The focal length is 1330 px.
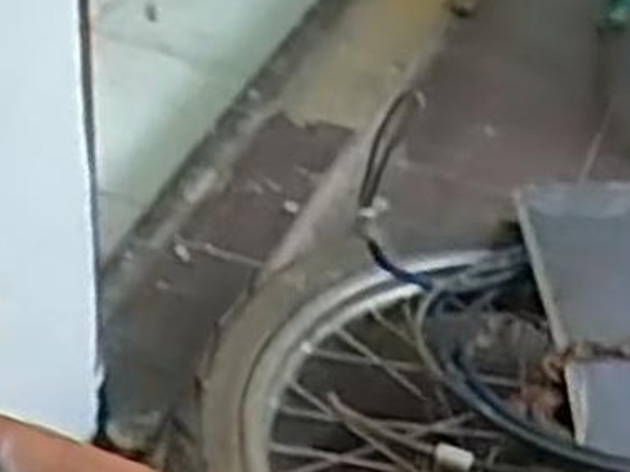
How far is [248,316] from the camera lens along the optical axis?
1.007m

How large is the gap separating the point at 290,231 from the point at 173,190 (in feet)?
0.465

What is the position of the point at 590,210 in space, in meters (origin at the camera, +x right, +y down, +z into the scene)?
(0.235, -0.022, 1.129)

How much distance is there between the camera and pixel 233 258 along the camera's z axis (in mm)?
1310

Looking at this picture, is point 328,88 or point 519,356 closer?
point 519,356

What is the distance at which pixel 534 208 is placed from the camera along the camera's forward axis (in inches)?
43.65

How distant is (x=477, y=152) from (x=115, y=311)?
473 millimetres

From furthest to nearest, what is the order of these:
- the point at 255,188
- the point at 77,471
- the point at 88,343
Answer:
1. the point at 255,188
2. the point at 88,343
3. the point at 77,471

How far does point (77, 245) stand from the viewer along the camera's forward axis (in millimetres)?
909

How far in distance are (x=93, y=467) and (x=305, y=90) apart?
1.199 m

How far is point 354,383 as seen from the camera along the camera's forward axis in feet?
3.323

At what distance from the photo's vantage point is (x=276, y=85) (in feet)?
5.125

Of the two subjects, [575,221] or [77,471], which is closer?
[77,471]

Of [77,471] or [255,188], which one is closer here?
[77,471]

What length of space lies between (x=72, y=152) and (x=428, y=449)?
1.042 ft

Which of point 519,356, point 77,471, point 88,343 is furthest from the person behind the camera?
point 519,356

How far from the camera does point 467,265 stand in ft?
3.615

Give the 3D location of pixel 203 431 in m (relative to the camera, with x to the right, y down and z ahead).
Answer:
(-0.075, 0.132, 0.904)

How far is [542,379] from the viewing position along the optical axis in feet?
3.131

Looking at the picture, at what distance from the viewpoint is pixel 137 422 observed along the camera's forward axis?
3.681 ft

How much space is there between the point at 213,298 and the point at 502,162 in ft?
1.279

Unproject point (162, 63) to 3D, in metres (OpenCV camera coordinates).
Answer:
(-0.202, -0.228, 1.783)

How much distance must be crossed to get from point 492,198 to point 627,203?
33.1cm
